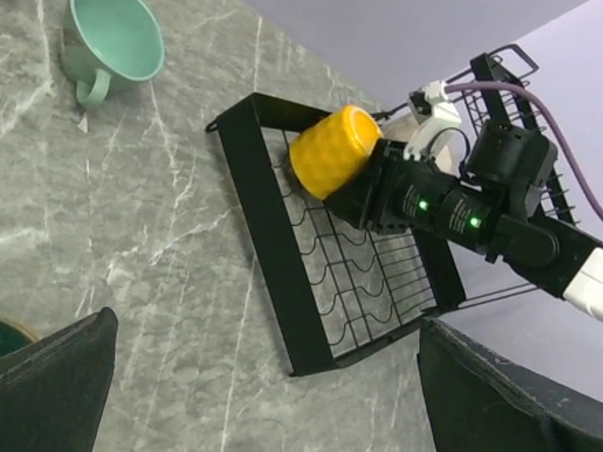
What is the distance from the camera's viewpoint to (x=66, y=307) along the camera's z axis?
37.8 centimetres

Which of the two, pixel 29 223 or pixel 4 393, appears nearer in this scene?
pixel 4 393

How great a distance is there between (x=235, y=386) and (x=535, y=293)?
20.87 inches

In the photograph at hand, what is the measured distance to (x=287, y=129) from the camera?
65.3 cm

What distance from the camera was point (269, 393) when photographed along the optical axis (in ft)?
1.67

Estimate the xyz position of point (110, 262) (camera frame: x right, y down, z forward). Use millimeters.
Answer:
(-152, 29, 422)

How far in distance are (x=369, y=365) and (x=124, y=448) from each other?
0.36 m

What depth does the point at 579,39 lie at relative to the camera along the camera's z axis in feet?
2.79

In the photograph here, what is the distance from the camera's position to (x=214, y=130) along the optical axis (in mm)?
589

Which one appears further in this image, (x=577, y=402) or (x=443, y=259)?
(x=443, y=259)

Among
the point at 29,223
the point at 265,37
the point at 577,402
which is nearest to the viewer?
the point at 577,402

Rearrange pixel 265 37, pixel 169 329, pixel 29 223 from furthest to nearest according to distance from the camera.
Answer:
1. pixel 265 37
2. pixel 169 329
3. pixel 29 223

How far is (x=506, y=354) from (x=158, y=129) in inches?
24.08

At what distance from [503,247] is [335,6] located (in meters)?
0.46

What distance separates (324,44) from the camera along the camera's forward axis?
84.9 centimetres

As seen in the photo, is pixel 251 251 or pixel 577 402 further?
pixel 251 251

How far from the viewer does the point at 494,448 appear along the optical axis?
3.64 inches

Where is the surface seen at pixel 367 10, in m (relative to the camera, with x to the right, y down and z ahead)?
(0.096, -0.311, 0.799)

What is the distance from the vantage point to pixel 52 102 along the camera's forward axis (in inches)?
17.13

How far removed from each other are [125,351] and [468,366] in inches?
13.70

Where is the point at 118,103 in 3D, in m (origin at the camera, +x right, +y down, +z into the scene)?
(-0.167, -0.111, 0.492)

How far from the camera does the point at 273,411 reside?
0.51 metres

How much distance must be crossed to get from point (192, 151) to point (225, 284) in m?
0.14
